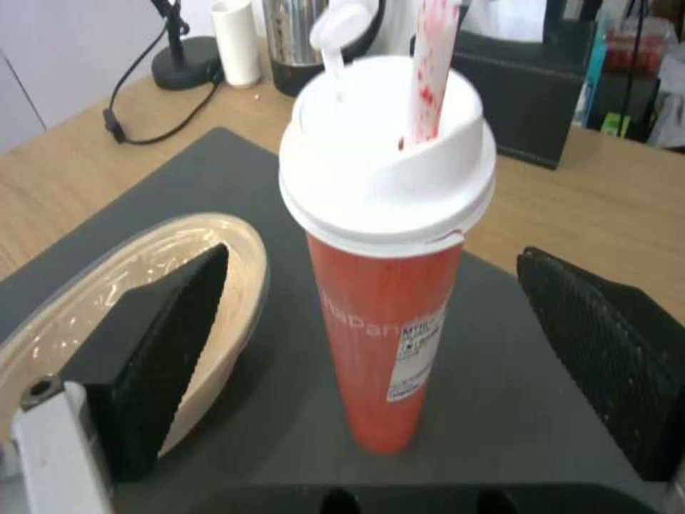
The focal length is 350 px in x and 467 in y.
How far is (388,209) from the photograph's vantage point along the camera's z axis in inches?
4.54

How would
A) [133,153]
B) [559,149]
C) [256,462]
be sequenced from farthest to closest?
[133,153] > [559,149] > [256,462]

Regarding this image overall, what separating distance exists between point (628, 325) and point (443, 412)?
19.6cm

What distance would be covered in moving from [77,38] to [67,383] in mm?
1107

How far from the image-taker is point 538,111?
1.301 feet

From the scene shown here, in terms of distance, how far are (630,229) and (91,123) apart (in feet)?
2.468

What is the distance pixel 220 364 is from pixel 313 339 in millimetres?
98

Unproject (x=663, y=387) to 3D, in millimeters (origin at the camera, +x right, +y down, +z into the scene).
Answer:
(65, 20, 70)

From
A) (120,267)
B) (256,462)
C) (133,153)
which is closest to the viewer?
(256,462)

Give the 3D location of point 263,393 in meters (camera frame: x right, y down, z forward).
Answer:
(-0.063, 0.082, 0.278)

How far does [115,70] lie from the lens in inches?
37.47

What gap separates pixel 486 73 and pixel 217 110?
405 millimetres

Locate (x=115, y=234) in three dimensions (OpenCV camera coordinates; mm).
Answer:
(-261, -20, 396)

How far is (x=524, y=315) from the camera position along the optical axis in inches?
11.90

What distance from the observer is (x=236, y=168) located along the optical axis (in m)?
0.462

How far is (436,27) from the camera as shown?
0.091m

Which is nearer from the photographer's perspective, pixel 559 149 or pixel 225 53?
pixel 559 149

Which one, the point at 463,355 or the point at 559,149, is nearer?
the point at 463,355

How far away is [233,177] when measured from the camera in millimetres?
451

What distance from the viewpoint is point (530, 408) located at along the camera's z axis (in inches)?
10.07

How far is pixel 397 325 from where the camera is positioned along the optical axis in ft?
0.504

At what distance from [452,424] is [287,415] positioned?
0.123 m

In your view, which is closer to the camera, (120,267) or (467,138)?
(467,138)
